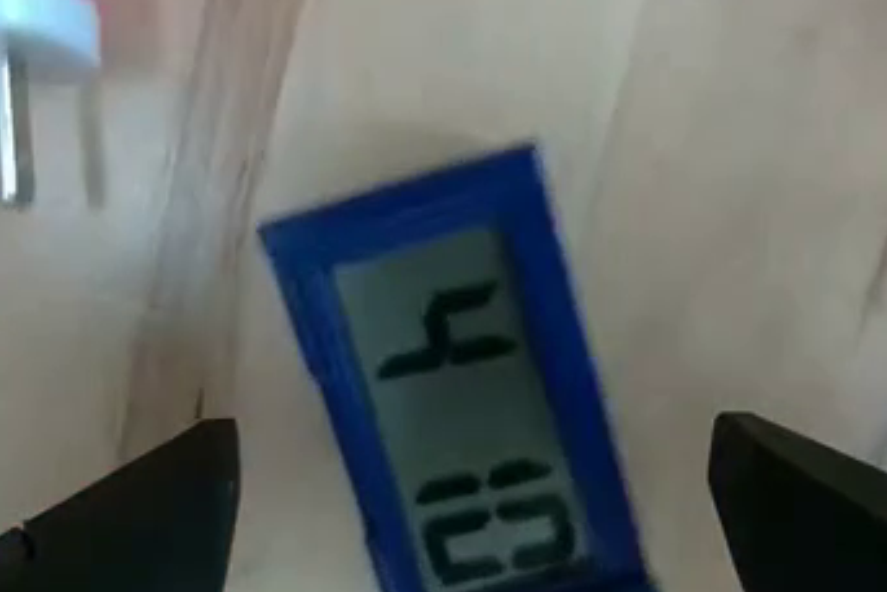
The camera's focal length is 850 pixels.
Edge to edge, how wide is the grey display seen at x=453, y=381? No need to be exact. -> around 2 cm
Roughly how long would you say the grey display seen at x=453, y=381 is? No need to be exact. -> around 5 cm
The grey display seen at x=453, y=381 is how far from the camera? No need to be exact. -> around 11 cm
Give me the depth of the small blue clock seen at x=425, y=283. No need to be exact. -> around 11 cm
